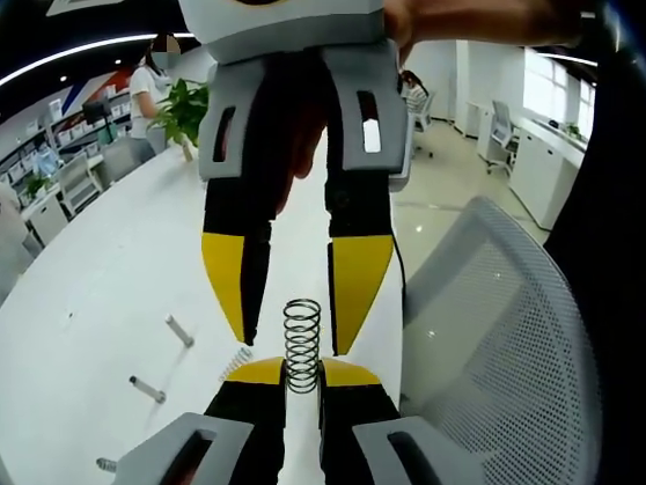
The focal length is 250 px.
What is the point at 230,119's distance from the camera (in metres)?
0.089

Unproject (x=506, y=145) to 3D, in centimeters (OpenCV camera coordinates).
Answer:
(209.0, -109.6, 202.9)

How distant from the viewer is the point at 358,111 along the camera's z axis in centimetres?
8.0

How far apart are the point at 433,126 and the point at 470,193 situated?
116.88 inches

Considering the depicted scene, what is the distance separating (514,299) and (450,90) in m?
5.653

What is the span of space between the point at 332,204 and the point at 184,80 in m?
0.854

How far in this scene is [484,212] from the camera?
21.5cm

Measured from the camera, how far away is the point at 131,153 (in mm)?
2004

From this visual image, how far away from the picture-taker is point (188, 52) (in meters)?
3.953

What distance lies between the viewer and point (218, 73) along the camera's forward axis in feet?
0.283

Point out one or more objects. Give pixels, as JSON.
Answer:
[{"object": "loose spring", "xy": [234, 361]}]

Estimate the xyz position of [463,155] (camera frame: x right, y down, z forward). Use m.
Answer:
(2.074, -1.268, 3.003)

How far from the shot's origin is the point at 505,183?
7.661ft

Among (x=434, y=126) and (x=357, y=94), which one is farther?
(x=434, y=126)

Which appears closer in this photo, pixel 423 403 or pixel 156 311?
pixel 423 403

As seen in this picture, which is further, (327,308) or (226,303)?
(327,308)

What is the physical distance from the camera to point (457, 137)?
382.8cm

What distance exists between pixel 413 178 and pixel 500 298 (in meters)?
2.454
